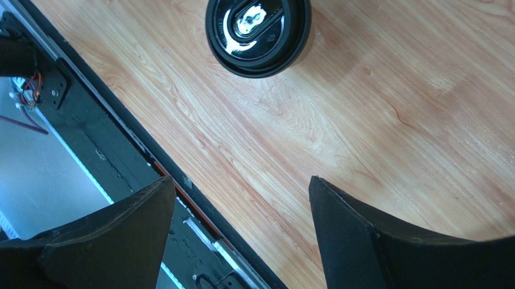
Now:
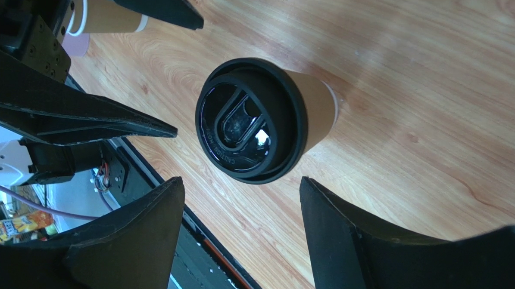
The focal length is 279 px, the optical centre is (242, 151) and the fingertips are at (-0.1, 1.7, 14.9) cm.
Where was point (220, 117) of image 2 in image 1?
[234, 7]
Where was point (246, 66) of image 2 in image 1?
out of view
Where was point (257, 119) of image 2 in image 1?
[277, 11]
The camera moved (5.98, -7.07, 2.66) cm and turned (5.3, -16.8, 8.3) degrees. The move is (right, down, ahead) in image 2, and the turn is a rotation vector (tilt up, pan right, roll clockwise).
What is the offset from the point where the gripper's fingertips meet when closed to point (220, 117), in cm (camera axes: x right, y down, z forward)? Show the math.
Same point in image 1: (234, 7)
Lens distortion: small
Corrected for the turn = (234, 7) rotated by (-5.3, 16.8, -8.3) degrees = (297, 32)
Parallax in y = 32 - 117 = -85 px
Pixels from centre = 32 - 151 = -119 px
Depth = (focal length * move down - pixels from centre * move ahead) / parallax = (279 * (-7.07) - (-119) * 2.66) / (-85) = (-1972.53 - (-316.54)) / (-85) = -1655.99 / (-85) = 19.5 cm
Right of the camera = (x - centre x) * depth / focal length = (220 - 242) * 19.5 / 279 = -1.5 cm
Down from the camera = (y - centre y) * depth / focal length = (117 - 151) * 19.5 / 279 = -2.4 cm
From the fingertips = (right, down, depth) - fingertips = (-1.5, -2.4, 19.5) - (-0.1, 1.7, 14.9) = (-1.4, -4.1, 4.6) cm
Between the fingers? no
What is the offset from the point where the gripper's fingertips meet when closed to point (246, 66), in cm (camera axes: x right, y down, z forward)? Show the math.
Same point in image 1: out of view, so can't triangulate
Depth ≈ 18.2 cm
Right of the camera = (x - centre x) * depth / focal length = (246 - 242) * 18.2 / 279 = 0.3 cm
Down from the camera = (y - centre y) * depth / focal length = (66 - 151) * 18.2 / 279 = -5.5 cm
From the fingertips = (right, down, depth) - fingertips = (0.3, -5.5, 18.2) - (-0.1, 1.7, 14.9) = (0.4, -7.2, 3.3) cm
Between the fingers? no
